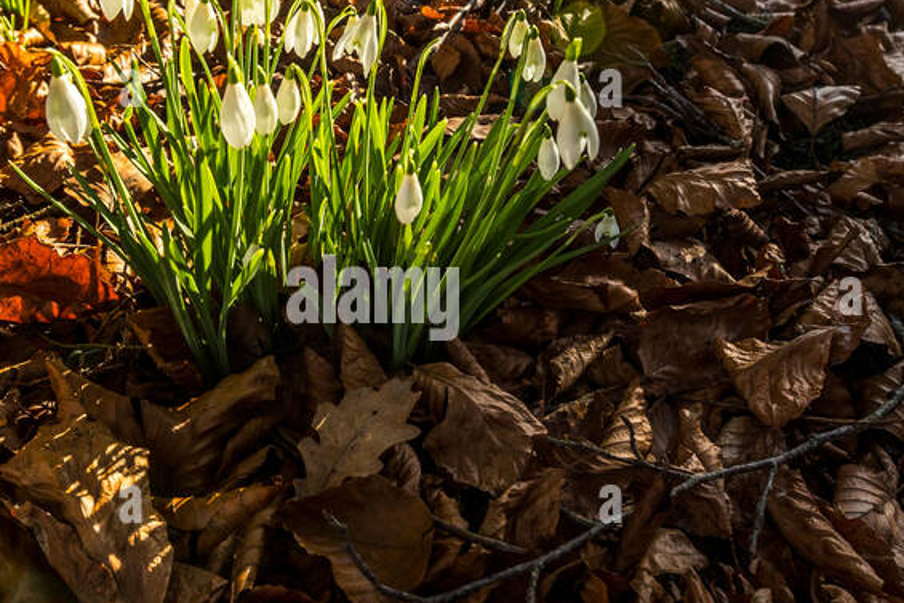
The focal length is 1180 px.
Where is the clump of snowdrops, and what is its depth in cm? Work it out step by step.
Position in the image: (317, 155)
Endpoints: (45, 115), (602, 195)
Apparent span = √((602 − 45)² + (195 − 115)²) = 563 px
Physical span ≈ 18.0 cm
Distance = focal length × physical span / apparent span = 1180 × 18.0 / 563 = 37.7 cm
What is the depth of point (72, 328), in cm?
41.9
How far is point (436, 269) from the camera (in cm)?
38.8
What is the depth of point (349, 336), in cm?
39.1
